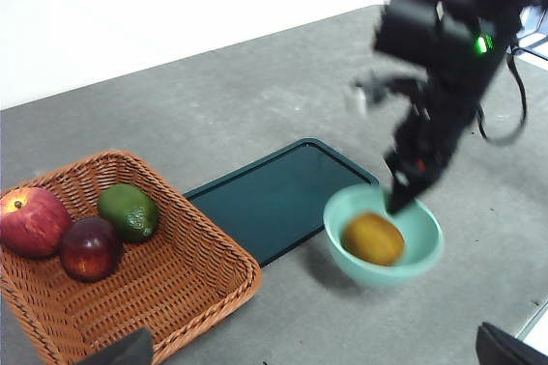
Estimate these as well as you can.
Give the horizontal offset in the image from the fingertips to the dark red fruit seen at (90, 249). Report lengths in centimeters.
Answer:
22.9 centimeters left
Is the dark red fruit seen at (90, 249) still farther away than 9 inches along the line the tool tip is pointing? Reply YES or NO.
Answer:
YES
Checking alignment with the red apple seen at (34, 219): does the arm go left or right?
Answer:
left
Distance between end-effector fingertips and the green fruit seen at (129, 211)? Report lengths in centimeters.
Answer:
approximately 42.1 centimeters
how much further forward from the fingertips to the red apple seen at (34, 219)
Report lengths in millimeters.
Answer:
approximately 321 millimeters
